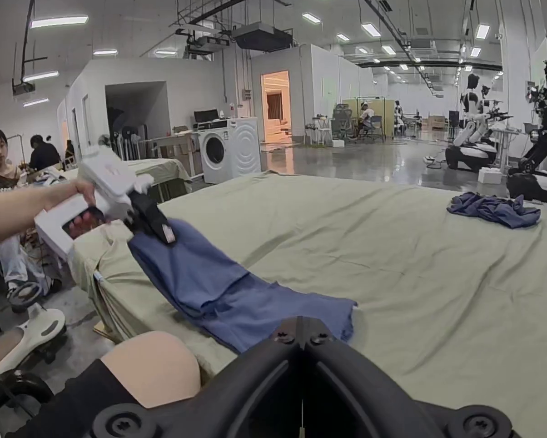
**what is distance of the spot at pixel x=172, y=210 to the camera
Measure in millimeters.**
1061mm

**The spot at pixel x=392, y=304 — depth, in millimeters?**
414mm

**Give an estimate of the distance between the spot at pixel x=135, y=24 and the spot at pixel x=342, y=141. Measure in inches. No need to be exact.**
271in

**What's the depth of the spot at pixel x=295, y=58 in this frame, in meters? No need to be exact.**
6.81m

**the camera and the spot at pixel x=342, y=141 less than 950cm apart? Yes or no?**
Yes

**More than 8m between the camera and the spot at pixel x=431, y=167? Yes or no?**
No

